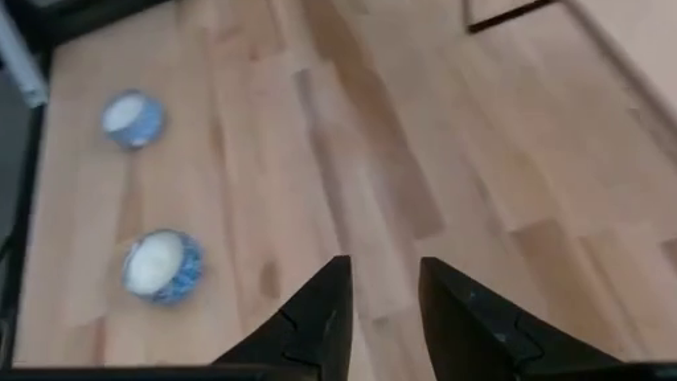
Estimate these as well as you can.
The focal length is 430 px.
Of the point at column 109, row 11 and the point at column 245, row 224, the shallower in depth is the point at column 245, row 224.
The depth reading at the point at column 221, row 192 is 42 centimeters.
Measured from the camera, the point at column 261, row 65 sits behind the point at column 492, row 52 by 7 centimeters.
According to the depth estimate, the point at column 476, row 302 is 8 centimeters from the camera.
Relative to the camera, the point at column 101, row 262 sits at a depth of 41 centimeters.
